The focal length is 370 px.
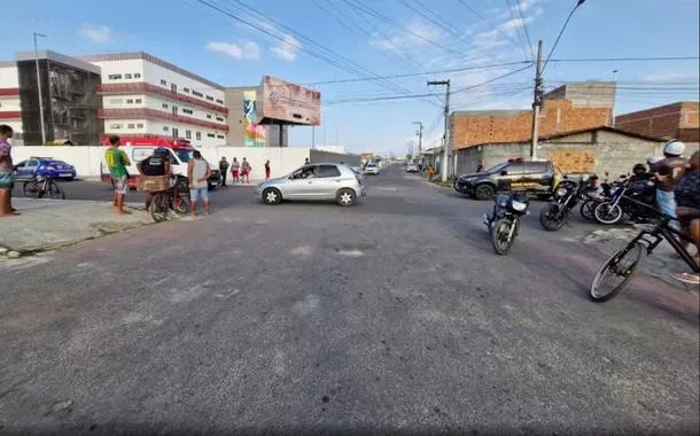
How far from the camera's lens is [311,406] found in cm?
228

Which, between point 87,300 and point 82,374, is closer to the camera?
point 82,374

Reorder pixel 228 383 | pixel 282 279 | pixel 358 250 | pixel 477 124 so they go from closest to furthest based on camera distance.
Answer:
pixel 228 383, pixel 282 279, pixel 358 250, pixel 477 124

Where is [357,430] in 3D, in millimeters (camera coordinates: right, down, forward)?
(43, 1218, 2090)

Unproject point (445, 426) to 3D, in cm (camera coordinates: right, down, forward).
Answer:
(56, 121, 213)

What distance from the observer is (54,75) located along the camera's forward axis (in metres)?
42.2

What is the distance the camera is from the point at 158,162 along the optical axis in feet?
29.4

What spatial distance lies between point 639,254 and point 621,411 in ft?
7.01

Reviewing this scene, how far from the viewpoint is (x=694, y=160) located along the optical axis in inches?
158

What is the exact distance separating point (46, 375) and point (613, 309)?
16.5 feet

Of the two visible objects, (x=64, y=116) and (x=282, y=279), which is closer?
(x=282, y=279)

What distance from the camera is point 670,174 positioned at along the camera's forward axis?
16.6ft

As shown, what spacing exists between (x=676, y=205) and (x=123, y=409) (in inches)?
253

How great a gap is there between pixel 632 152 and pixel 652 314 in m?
22.4

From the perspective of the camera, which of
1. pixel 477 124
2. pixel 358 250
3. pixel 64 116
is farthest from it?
pixel 64 116

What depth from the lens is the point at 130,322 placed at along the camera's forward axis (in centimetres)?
339

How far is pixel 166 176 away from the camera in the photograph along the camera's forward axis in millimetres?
8898

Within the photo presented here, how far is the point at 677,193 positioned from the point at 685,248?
2107 millimetres

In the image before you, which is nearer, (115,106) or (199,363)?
(199,363)

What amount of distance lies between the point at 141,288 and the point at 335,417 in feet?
10.4

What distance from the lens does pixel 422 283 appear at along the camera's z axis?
15.0 feet

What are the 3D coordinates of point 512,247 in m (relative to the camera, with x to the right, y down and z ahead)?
(2.97, 0.53, 6.67)

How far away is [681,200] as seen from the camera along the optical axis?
15.8 feet
